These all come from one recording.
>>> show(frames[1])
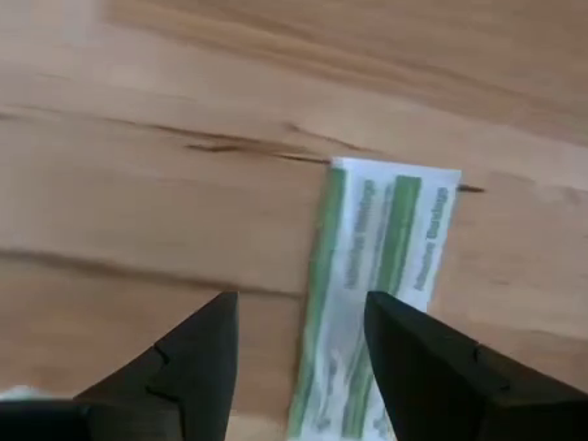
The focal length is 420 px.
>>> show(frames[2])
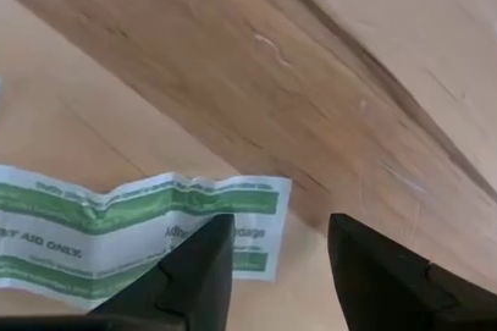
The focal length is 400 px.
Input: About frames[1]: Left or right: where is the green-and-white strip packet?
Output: Right
